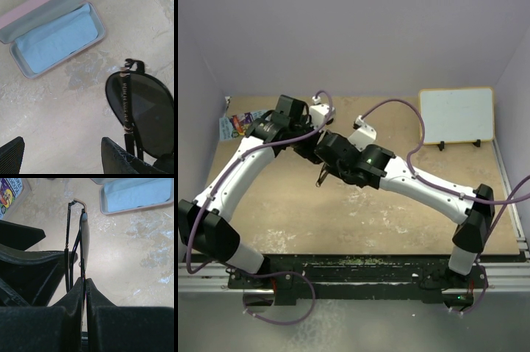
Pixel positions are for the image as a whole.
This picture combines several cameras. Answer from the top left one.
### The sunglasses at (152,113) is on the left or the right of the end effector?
Right

